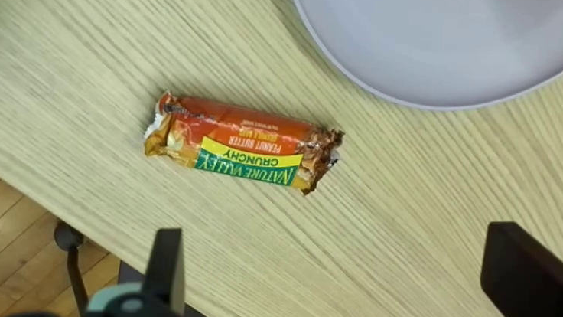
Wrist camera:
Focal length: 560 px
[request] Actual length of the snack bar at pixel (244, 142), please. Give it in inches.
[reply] roughly 4.6 inches
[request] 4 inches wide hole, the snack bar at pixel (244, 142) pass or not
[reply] yes
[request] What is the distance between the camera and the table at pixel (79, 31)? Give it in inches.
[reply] roughly 12.2 inches
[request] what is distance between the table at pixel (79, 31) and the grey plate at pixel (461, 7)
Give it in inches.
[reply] roughly 9.0 inches
